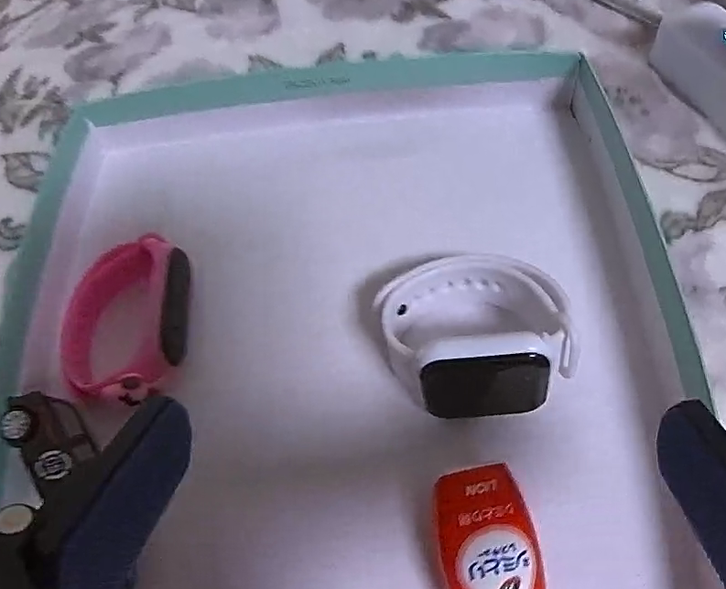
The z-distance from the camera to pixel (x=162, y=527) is 16.6 centimeters.
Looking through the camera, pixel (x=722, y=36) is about 21.1 centimeters away.
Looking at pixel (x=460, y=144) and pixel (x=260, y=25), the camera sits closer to pixel (x=460, y=144).
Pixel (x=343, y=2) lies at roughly 28.6 centimeters from the camera.
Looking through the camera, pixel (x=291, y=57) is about 26.9 centimeters away.
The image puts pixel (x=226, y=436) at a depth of 17.8 centimeters.
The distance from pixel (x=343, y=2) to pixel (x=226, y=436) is 23.9 centimeters.
